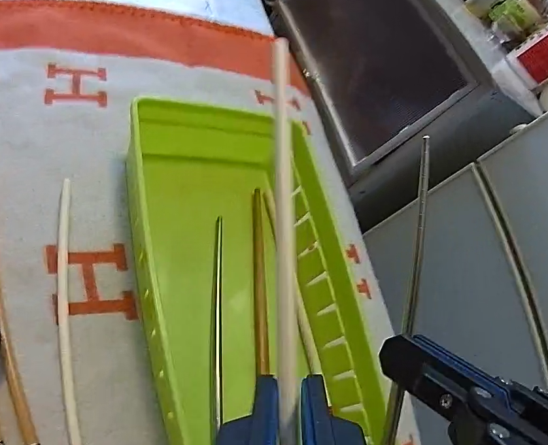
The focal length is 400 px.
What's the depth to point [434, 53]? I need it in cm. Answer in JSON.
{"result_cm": 60.1}
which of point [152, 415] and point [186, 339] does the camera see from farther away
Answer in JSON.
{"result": "point [186, 339]"}
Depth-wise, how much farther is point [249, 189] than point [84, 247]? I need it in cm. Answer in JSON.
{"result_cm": 7.7}
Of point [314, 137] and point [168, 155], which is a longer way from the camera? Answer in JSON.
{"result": "point [314, 137]"}
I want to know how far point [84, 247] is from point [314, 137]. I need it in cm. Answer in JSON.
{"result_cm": 22.4}
